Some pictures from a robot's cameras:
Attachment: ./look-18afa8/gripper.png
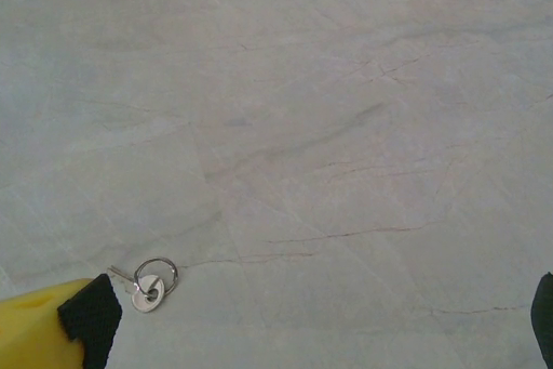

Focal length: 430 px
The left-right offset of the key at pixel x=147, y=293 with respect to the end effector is 6.9 centimeters to the left.
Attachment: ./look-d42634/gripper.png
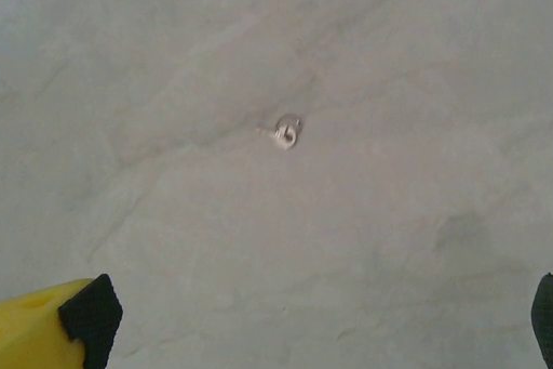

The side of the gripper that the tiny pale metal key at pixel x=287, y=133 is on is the left.
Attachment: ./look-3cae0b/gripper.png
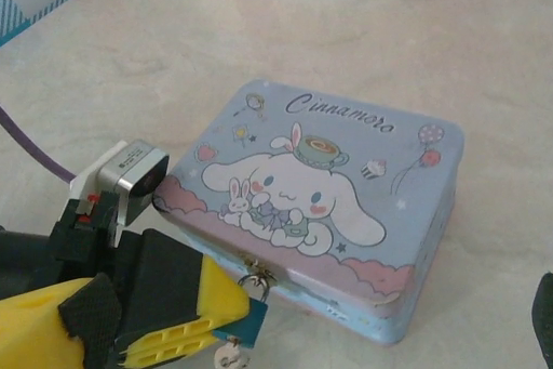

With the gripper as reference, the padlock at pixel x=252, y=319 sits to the left.
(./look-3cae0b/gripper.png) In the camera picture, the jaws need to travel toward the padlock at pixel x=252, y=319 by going down.
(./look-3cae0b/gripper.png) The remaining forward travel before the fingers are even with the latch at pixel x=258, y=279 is 12.4 centimeters.
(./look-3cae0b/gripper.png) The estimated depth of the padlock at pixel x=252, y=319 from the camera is 23.5 centimeters.
